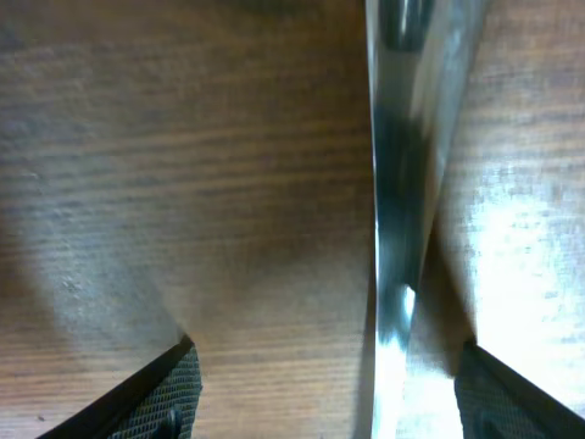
1. From this vantage point, how far off is the surface at x=35, y=167?
[A] 9.8 inches
[B] 4.5 inches
[C] 6.6 inches
[D] 3.1 inches
[D]
2. What is the direct line distance between the surface at x=456, y=117 and the surface at x=577, y=405?
[A] 1.8 inches
[B] 3.4 inches
[B]
3. which of the surface at x=117, y=37 and the surface at x=42, y=339 does the camera see from farther away
[A] the surface at x=117, y=37
[B] the surface at x=42, y=339
[B]
4. distance camera the surface at x=0, y=246
[A] 1.8 inches
[B] 6.4 inches
[C] 1.0 inches
[D] 3.4 inches
[D]
5. Is the surface at x=456, y=117 nearer the camera than the surface at x=72, y=387, or is it the reverse?
[A] the surface at x=456, y=117
[B] the surface at x=72, y=387
[A]
6. Range to the surface at x=577, y=405?
[A] 6.5 inches
[B] 3.8 inches
[B]
7. How far apart, point to point, are the surface at x=0, y=246 and the surface at x=72, y=387?
[A] 1.7 inches
[B] 2.5 inches
[A]
8. Next, the distance between the surface at x=42, y=339 and the surface at x=35, y=167.
[A] 5.0 inches
[B] 1.8 inches
[C] 3.0 inches
[D] 8.4 inches
[B]
